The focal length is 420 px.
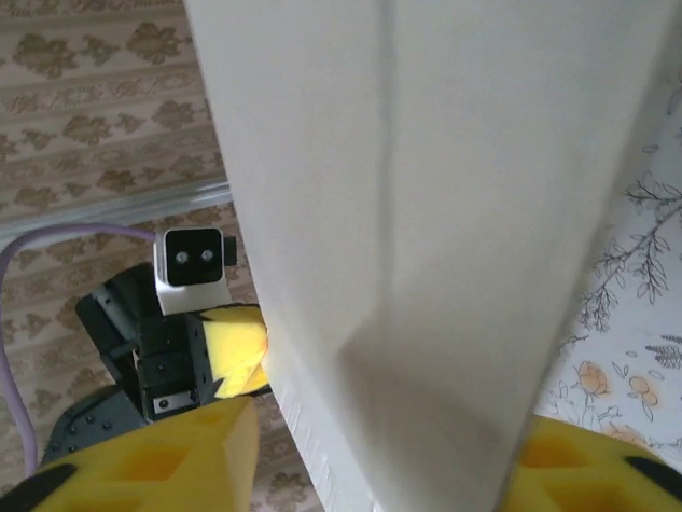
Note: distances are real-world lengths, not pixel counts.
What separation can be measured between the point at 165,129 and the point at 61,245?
330 millimetres

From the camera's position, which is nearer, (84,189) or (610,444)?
(610,444)

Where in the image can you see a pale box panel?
(404, 213)

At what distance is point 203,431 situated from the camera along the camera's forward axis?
0.07m

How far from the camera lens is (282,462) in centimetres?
73.3

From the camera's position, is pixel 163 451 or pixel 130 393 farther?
pixel 130 393

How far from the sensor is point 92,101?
625mm

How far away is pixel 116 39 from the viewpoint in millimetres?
554

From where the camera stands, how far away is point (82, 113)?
0.64 metres

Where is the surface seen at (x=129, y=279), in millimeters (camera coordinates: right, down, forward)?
(-174, 19, 345)

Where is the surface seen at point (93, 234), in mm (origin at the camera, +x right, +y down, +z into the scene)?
(-500, -43, 843)

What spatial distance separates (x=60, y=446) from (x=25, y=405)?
529 mm

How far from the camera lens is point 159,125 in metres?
0.72

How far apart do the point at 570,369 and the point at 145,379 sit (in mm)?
251

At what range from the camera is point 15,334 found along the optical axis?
74.8 cm

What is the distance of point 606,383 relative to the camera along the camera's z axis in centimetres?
20.5

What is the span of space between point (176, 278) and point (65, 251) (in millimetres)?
679

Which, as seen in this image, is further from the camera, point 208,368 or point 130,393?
point 130,393
